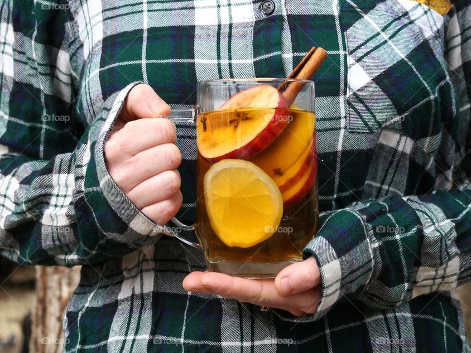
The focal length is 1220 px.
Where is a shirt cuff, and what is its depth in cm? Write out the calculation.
Location: (107, 190)
Edge pixels: (105, 102), (126, 243)
Size in the image = √((126 − 105)² + (243 − 102)²) = 143 px
True size ≈ 9.5 cm
Distance from the camera = focal length × true size ÷ size in the image = 1220 × 9.5 ÷ 143 = 81.0 cm
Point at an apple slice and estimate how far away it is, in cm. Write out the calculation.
Location: (242, 124)
Edge pixels: (197, 150), (286, 100)
Size in the image = √((286 − 197)² + (150 − 100)²) = 102 px
True size ≈ 6.2 cm
Distance from the camera = focal length × true size ÷ size in the image = 1220 × 6.2 ÷ 102 = 74.2 cm
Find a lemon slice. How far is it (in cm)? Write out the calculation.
Location: (241, 202)
Edge pixels: (221, 160), (260, 241)
Size in the image = √((260 − 221)² + (241 − 160)²) = 90 px
True size ≈ 5.6 cm
Distance from the camera = focal length × true size ÷ size in the image = 1220 × 5.6 ÷ 90 = 75.9 cm
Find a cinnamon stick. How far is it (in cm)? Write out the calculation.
Location: (302, 73)
Edge pixels: (284, 97), (322, 48)
Size in the image = √((322 − 284)² + (97 − 48)²) = 62 px
True size ≈ 4.0 cm
Distance from the camera = focal length × true size ÷ size in the image = 1220 × 4.0 ÷ 62 = 78.7 cm
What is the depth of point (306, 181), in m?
0.765
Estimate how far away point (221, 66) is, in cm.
88.7
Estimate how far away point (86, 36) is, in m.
0.933
